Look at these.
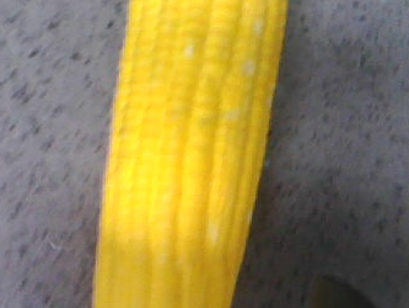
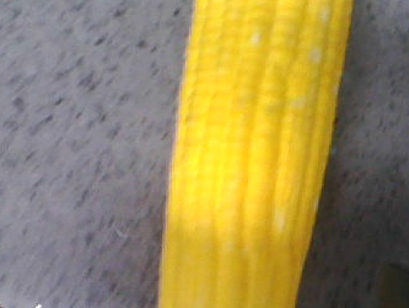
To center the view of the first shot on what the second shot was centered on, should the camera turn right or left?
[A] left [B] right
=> [A]
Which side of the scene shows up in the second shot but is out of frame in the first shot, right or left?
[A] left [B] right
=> [A]
